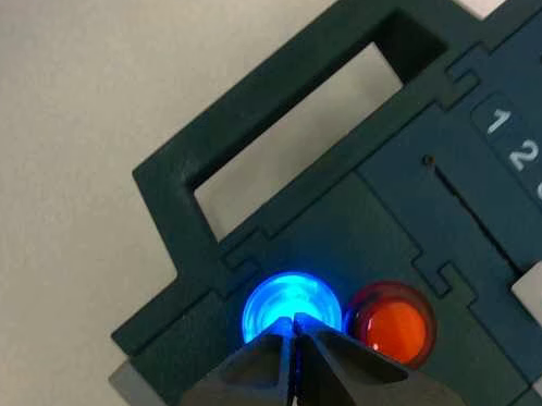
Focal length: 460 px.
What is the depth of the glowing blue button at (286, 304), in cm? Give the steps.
Actual span ≈ 3.2 cm
Endpoints: (242, 310), (337, 298)
Apparent span = √((337 - 242)² + (310 - 298)²) = 96 px
Distance = focal length · actual span / apparent span = 460 · 3.2 / 96 = 15.3 cm
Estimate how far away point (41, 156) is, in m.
0.24
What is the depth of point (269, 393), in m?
0.09
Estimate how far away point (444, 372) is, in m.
0.16
